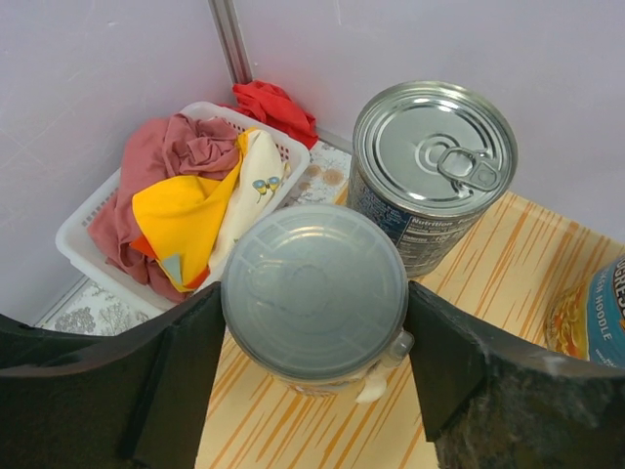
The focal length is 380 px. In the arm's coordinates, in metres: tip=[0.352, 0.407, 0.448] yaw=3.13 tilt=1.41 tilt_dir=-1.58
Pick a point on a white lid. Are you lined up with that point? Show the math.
White lid: pixel (315, 283)
Where the gripper would land if lowered straight down: (314, 286)
Gap right in the image ≈ 0.002 m
Gap up in the image ≈ -0.007 m
Image right, in the arm's axes = (cos(yaw), sin(yaw)) = (cos(3.13), sin(3.13)) = (-1.000, 0.012)
Image up, in the arm's axes = (-sin(yaw), cos(yaw)) = (-0.012, -1.000)
Move = gap right × image right + gap up × image up = 0.002 × (-1.000, 0.012) + (-0.007) × (-0.012, -1.000) = (-0.002, 0.007) m
New position = tip + move = (0.352, 0.407) + (-0.002, 0.007) = (0.350, 0.414) m
Distance to move = √((-0.002)² + 0.007²) = 0.007 m
Lined up (within 0.02 m)? 0.007 < 0.02, so yes
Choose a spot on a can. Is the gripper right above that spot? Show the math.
Can: pixel (437, 153)
Where the gripper would land if lowered straight down: (314, 286)
Gap right in the image ≈ 0.063 m
Gap up in the image ≈ 0.079 m
Image right, in the arm's axes = (cos(yaw), sin(yaw)) = (cos(3.13), sin(3.13)) = (-1.000, 0.012)
Image up, in the arm's axes = (-sin(yaw), cos(yaw)) = (-0.012, -1.000)
Move = gap right × image right + gap up × image up = 0.063 × (-1.000, 0.012) + 0.079 × (-0.012, -1.000) = (-0.064, -0.078) m
New position = tip + move = (0.352, 0.407) + (-0.064, -0.078) = (0.288, 0.329) m
Distance to move = √((-0.064)² + (-0.078)²) = 0.101 m
Lined up (within 0.02 m)? 0.101 ≥ 0.02, so no
